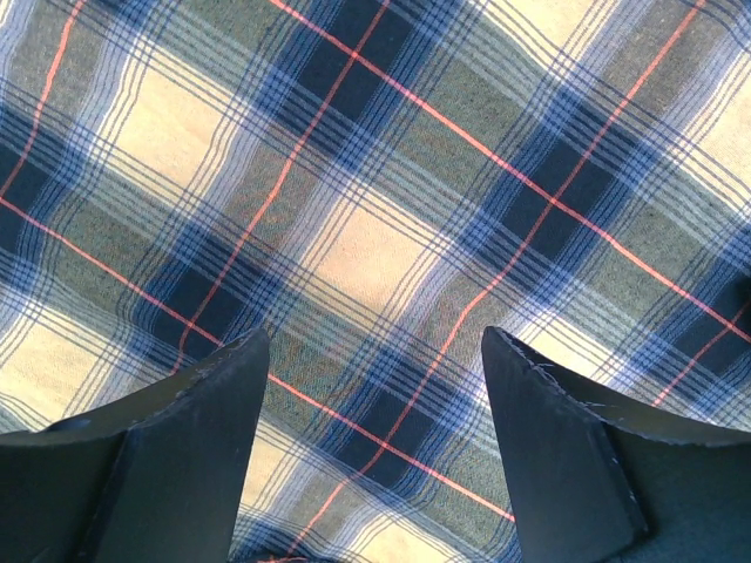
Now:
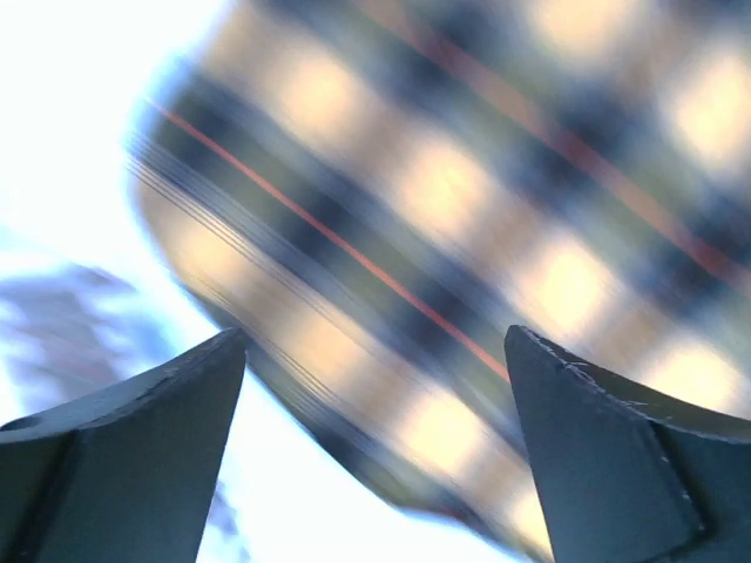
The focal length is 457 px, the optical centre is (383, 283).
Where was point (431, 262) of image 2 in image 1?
[168, 230]
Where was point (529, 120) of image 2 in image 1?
out of view
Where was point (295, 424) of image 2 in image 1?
hidden
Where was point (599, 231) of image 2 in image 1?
[395, 153]
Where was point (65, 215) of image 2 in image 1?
out of view
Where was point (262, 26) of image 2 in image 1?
out of view
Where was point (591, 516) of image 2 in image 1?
on the gripper
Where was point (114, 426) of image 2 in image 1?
on the gripper
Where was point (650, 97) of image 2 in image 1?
out of view
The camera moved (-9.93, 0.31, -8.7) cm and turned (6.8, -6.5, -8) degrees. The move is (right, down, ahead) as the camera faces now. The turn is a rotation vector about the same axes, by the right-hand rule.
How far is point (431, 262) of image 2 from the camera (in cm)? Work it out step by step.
Match in image 1: (168, 230)
Lens distortion: small
Corrected for the turn = (168, 230) rotated by (-6.8, 6.5, 8) degrees = (235, 261)
Shift in x = 235 - 431 = -196 px
Pixels from centre = 235 - 383 = -148 px
Depth = (focal length * move right - pixels from centre * move ahead) / shift = (457 * (-9.93) - (-148) * (-8.7)) / (-196) = (-4538.01 - 1287.6) / (-196) = -5825.61 / (-196) = 29.7 cm
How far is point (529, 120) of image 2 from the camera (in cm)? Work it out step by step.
Match in image 1: out of view, so can't triangulate
Estimated depth ~ 27.6 cm
